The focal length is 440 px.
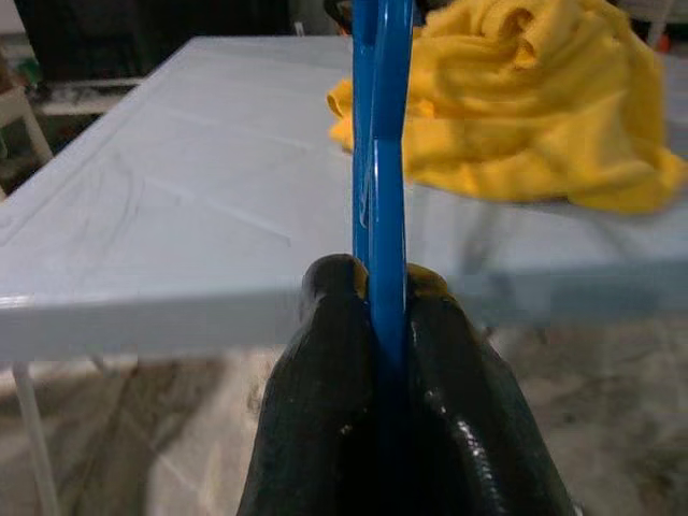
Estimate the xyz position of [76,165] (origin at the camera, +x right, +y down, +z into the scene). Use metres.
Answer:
(-0.193, -0.066, 0.311)

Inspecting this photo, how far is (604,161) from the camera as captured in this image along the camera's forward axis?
0.228 m

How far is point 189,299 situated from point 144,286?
2.4 centimetres

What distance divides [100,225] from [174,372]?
905mm

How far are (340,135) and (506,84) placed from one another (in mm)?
122

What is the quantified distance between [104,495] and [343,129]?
865 mm

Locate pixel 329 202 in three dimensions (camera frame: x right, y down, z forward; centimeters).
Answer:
(-1.1, -3.3, 26.0)

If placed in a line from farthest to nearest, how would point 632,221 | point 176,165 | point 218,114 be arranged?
point 218,114
point 176,165
point 632,221

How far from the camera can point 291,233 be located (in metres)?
0.234

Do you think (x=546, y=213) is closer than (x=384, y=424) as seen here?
No

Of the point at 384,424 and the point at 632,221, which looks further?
the point at 632,221

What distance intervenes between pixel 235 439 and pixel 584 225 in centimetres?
86.8

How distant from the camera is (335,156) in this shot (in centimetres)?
31.4

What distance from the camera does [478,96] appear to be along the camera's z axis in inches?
10.74

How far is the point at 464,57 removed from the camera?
0.279m

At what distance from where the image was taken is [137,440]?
91.2 cm

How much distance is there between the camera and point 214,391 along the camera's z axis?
3.314 feet

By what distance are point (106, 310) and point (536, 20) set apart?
27.4 centimetres

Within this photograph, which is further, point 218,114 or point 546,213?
point 218,114

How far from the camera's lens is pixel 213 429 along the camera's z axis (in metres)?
0.930

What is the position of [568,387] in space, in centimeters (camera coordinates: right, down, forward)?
(51.2, 30.2, 102.4)

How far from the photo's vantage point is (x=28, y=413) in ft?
2.313

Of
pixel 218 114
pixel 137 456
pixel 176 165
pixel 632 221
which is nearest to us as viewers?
pixel 632 221
